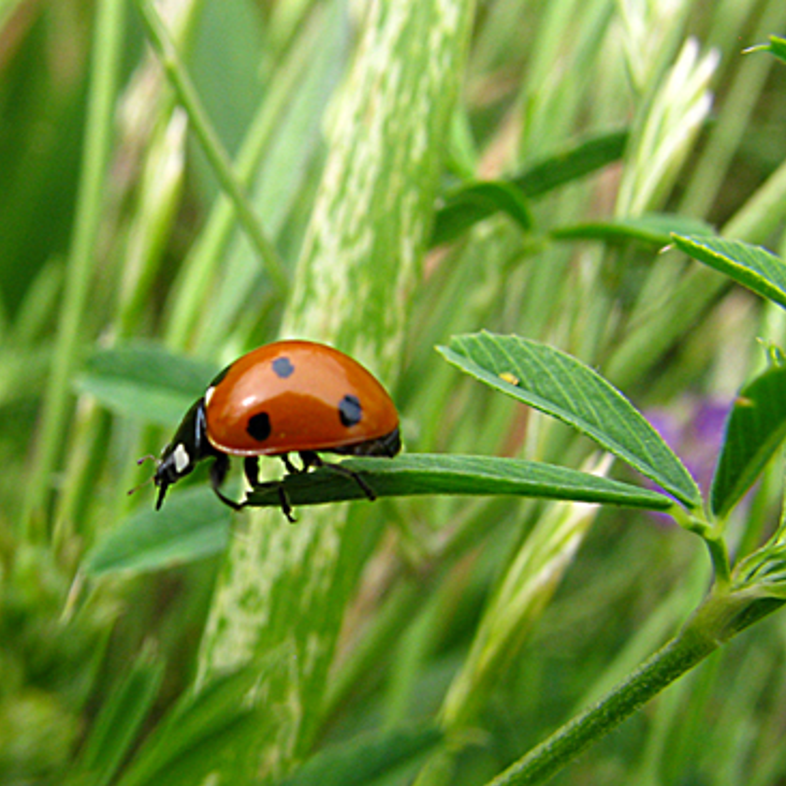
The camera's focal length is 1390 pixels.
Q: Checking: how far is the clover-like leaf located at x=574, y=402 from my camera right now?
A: Approx. 4.3cm.
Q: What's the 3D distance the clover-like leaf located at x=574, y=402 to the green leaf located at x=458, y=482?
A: Approx. 0.5cm.
